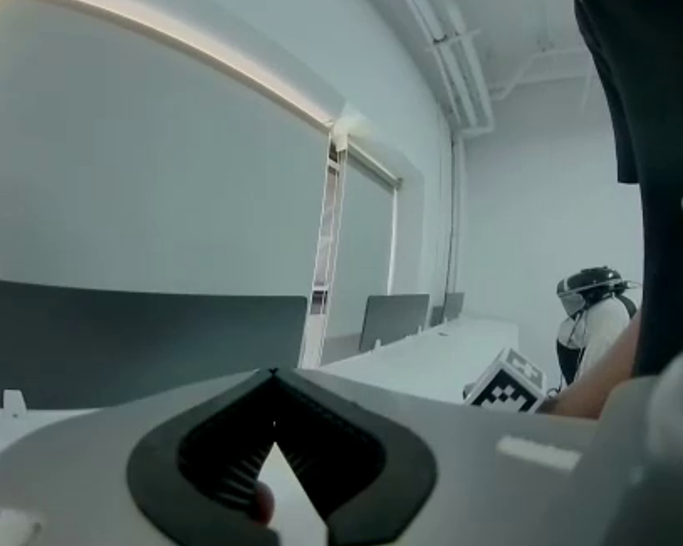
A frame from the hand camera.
the spot at pixel (x=396, y=177) → the spot at pixel (x=74, y=246) length (cm) ... 177.1
the spot at pixel (x=197, y=338) depth estimate (cm) ... 47.3
measured depth of the spot at pixel (x=239, y=236) (cm) ... 73.2
line length the spot at pixel (x=180, y=24) to the spot at pixel (x=239, y=236) (cm) ... 68.0
the spot at pixel (x=74, y=246)/the spot at pixel (x=370, y=286) farther from lens ... spot at pixel (x=370, y=286)
viewer distance to the spot at pixel (x=170, y=32) (cm) ... 42.2
